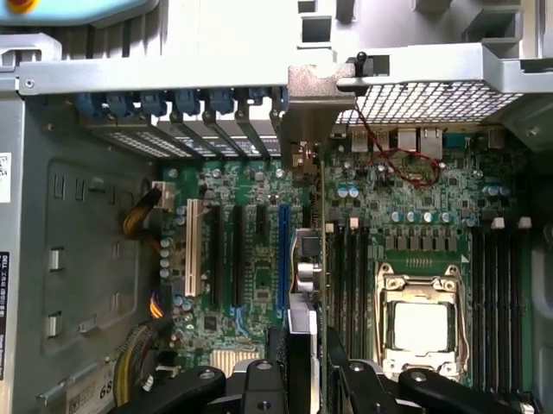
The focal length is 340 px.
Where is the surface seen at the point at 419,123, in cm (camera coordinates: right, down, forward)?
(11.1, -6.8, 26.2)

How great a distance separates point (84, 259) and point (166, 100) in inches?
4.65

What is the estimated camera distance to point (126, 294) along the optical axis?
275mm

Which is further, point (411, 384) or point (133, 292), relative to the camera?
point (133, 292)

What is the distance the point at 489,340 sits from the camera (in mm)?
280

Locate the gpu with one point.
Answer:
(308,264)

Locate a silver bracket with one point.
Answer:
(308, 113)

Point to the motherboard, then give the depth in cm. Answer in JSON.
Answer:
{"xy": [251, 284], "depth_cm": 30.7}

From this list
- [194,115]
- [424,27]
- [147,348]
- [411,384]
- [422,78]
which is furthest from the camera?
[424,27]

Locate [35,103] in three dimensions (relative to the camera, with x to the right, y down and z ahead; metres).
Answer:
(-0.129, -0.058, 0.180)

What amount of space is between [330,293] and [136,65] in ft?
0.743

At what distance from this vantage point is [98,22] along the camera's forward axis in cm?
32.9

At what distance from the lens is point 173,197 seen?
31.4 centimetres

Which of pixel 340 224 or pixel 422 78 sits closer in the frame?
pixel 422 78

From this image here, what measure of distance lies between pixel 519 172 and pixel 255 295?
25.2 cm

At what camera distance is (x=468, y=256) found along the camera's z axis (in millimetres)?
288

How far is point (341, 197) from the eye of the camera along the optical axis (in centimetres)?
30.2

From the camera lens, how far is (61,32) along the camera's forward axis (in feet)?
1.147

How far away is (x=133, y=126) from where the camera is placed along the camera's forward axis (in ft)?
0.685

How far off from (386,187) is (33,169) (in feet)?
0.836
